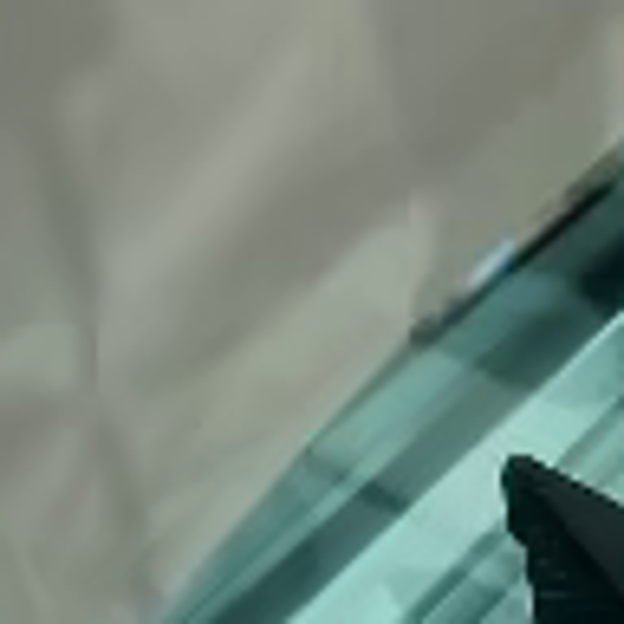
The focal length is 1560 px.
Between pixel (3, 211) and pixel (243, 165), the one more in the foreground is pixel (3, 211).
The vector from pixel (367, 562) to pixel (3, 211) has a length of 126 mm.
The additional distance from the camera to pixel (523, 68), beyond pixel (224, 61), is 61 mm.
The estimated distance from pixel (243, 165) to pixel (503, 425) is 108 mm.
